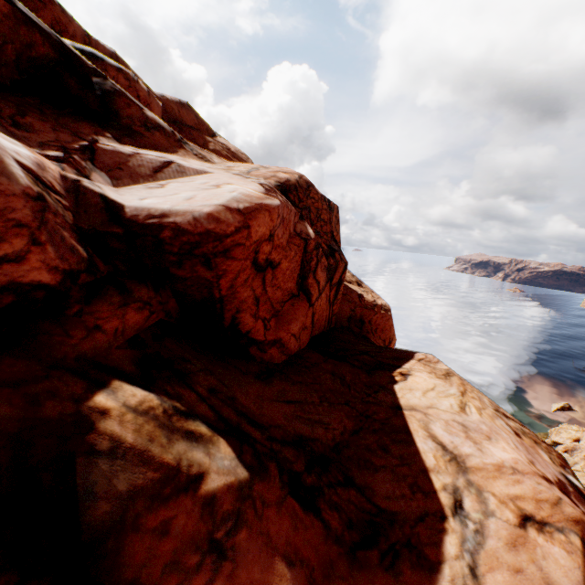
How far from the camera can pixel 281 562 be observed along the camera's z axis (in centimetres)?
517

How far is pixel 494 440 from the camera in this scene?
8008 mm

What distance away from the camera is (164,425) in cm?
543

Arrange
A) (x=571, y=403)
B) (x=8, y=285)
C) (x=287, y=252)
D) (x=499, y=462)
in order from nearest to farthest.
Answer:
(x=8, y=285) < (x=499, y=462) < (x=287, y=252) < (x=571, y=403)

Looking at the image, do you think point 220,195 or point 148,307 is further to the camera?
point 220,195

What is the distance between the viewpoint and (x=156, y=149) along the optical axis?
42.7 feet

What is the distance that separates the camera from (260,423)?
7234mm

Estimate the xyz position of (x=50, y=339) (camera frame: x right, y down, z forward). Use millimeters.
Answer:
(-4704, 916, 5691)

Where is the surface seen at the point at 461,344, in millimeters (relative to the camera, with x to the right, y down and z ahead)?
(36414, 11151, 63156)

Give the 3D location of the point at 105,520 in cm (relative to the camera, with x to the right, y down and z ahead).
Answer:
(-260, 317, 406)

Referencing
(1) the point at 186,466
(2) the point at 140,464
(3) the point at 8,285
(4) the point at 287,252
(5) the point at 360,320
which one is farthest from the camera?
(5) the point at 360,320

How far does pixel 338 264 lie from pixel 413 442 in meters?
8.74

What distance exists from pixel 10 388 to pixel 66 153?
738cm

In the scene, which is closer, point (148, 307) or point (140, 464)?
point (140, 464)

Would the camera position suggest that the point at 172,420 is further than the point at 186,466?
Yes

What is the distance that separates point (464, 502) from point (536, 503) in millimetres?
1617

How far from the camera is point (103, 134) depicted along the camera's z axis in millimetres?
11141

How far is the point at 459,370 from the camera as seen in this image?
49.8 metres

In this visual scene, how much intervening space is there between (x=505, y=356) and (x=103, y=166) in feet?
231

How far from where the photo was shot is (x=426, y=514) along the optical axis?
6.45 m

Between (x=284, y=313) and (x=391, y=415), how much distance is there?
16.4ft

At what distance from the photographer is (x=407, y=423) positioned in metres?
8.51

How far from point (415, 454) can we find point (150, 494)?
6391 millimetres
